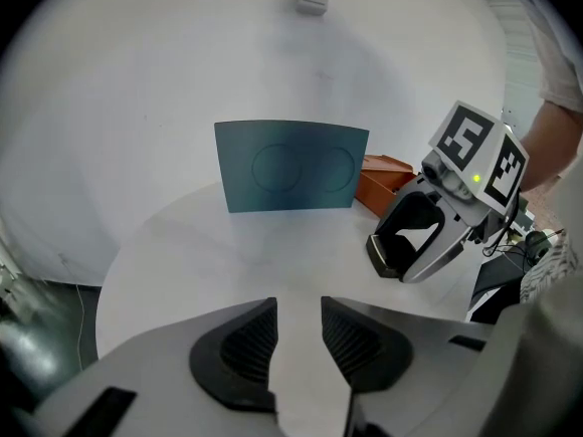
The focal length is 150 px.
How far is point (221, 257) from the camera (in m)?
0.183
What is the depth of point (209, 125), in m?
0.380
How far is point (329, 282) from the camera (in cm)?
16.4
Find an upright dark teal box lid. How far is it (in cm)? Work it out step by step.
Pixel: (289, 166)
Opposite edges: (291, 120), (294, 209)
Size in the image = √((294 - 291)² + (209 - 120)²) = 89 px
Physical size ≈ 14.6 cm
Depth = focal length × physical size / size in the image = 150 × 14.6 / 89 = 24.6 cm
